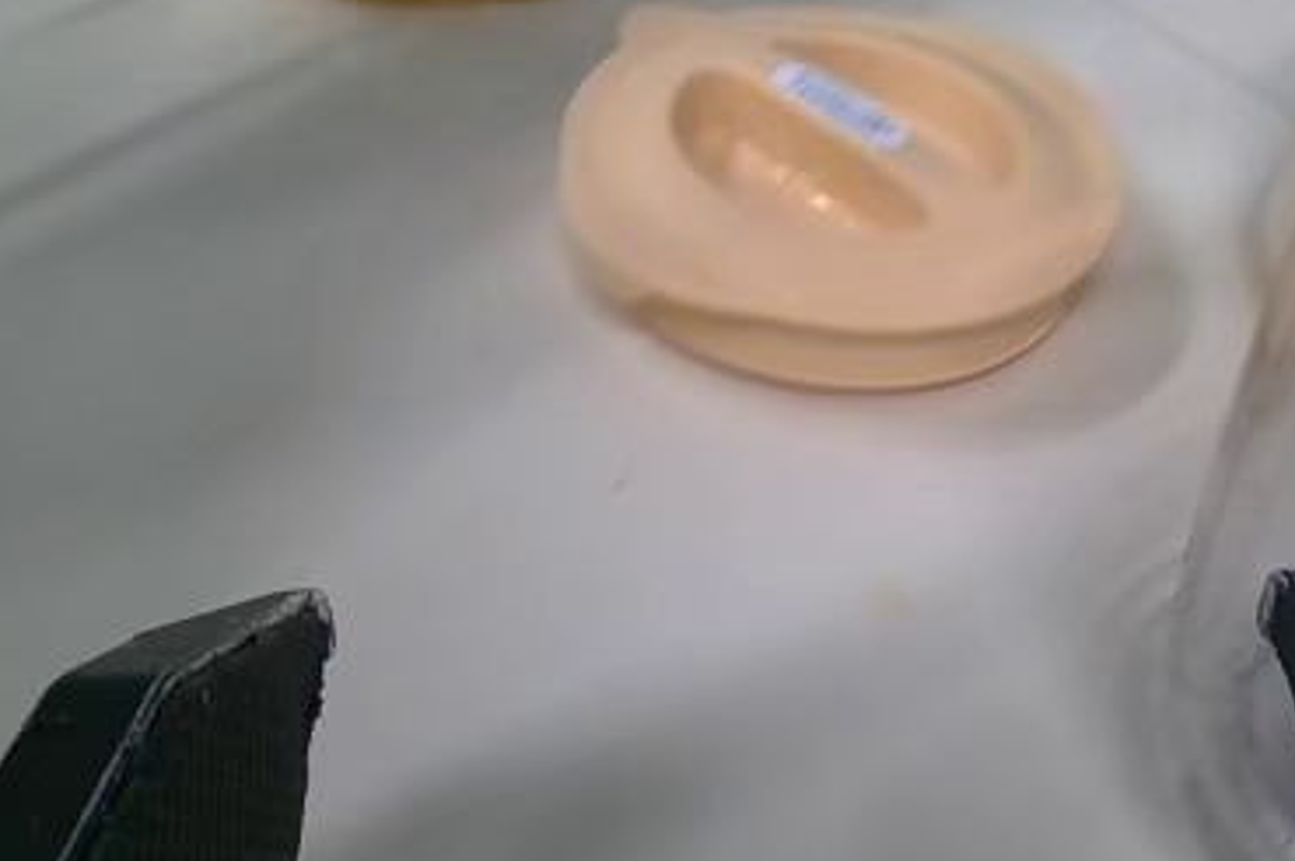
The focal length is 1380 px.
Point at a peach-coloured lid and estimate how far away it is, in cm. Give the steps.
Position in the image: (838, 197)
Endpoints: (561, 199), (1121, 199)
Size in the image = 1121 - 561 = 560 px
Actual size ~ 13.0 cm
Depth = focal length * actual size / size in the image = 1380 * 13.0 / 560 = 32.0 cm
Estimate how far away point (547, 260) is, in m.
0.335
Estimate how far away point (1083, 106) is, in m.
0.338
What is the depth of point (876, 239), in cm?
31.0
